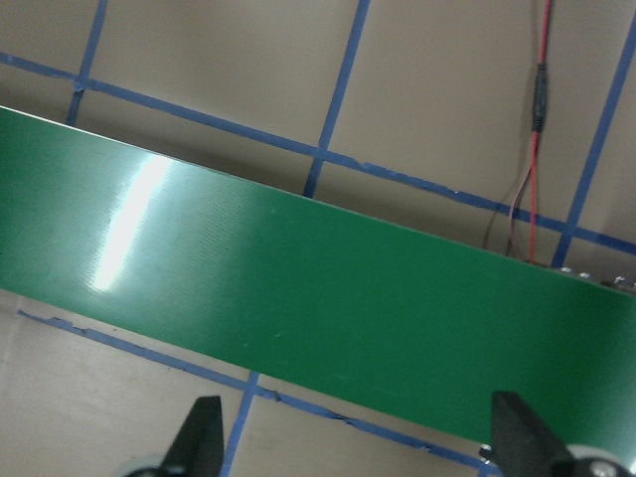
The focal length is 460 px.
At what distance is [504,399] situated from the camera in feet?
0.453

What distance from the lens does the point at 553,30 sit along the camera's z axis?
0.407m

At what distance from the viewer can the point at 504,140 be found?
418 mm

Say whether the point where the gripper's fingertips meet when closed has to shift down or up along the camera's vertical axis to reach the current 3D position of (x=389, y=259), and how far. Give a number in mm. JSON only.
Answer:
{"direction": "up", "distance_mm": 41}

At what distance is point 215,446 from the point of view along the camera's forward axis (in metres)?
0.137

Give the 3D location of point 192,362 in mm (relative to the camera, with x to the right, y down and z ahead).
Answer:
(-127, 123, 459)

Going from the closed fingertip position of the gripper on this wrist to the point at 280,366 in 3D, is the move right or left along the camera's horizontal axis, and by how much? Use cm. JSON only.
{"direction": "left", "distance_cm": 4.4}

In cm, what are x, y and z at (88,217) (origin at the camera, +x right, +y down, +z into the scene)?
(-19.2, -1.8, 38.4)

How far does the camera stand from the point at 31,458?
1.581 ft

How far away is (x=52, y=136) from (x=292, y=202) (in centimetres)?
20.8

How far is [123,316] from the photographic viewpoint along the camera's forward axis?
0.386 metres

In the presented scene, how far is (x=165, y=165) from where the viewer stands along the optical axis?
37.5 centimetres

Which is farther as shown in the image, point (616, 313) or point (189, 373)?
point (189, 373)

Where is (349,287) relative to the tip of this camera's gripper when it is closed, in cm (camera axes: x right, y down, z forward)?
(1.2, -1.8, 21.0)

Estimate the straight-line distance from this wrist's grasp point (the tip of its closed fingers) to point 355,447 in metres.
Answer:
0.327

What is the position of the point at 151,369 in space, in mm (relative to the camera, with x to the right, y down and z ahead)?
(-169, 131, 463)

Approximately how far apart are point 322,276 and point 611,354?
0.231 m

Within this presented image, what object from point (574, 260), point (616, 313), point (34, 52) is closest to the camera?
point (616, 313)

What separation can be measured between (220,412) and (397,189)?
0.321 metres

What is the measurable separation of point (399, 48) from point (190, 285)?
0.281m

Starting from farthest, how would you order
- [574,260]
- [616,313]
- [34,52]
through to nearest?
[34,52] > [574,260] > [616,313]

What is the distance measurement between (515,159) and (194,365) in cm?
36.3

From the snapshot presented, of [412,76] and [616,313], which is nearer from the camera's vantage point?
[616,313]

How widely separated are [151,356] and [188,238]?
15.7 cm

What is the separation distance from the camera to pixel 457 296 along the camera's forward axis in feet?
1.191

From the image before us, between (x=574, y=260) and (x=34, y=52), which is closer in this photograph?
(x=574, y=260)

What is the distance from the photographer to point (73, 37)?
0.446 m
